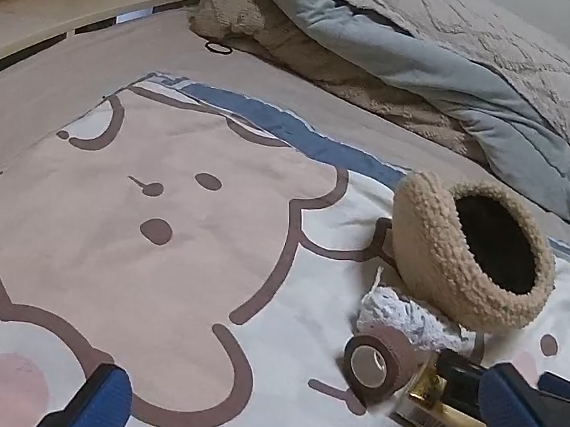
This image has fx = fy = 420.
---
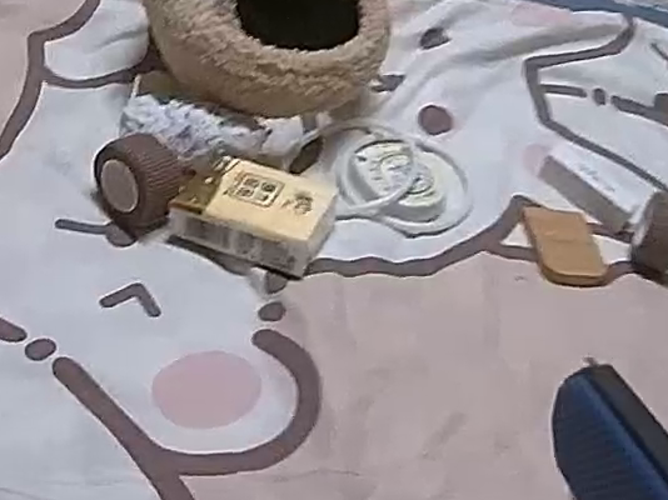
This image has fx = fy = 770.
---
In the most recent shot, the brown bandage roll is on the left.
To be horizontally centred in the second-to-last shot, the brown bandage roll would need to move left.
